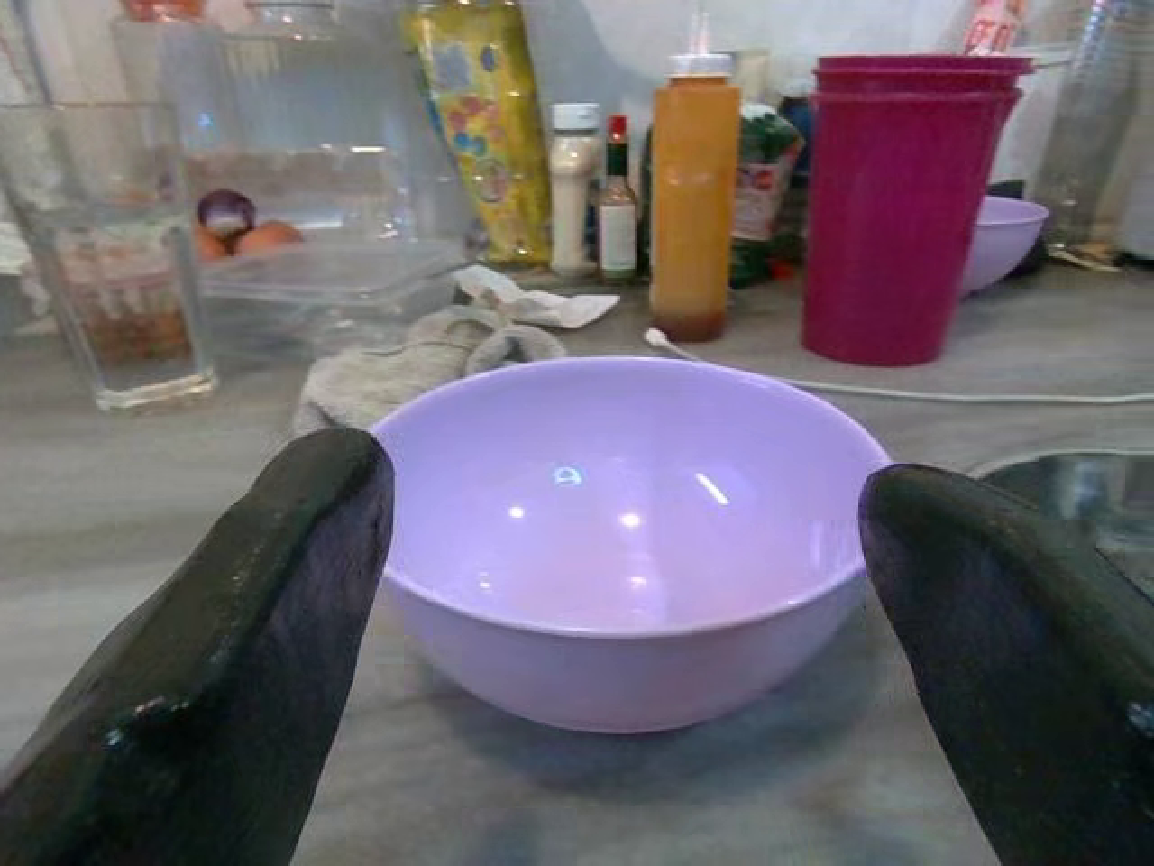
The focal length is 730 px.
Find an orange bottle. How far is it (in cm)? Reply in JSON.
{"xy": [698, 103], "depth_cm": 41.9}
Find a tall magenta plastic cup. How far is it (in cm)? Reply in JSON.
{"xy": [904, 161], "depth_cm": 38.3}
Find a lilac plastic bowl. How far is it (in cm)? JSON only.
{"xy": [626, 551], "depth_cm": 25.0}
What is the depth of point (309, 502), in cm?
7.5
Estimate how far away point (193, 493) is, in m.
0.306
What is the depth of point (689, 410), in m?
0.254
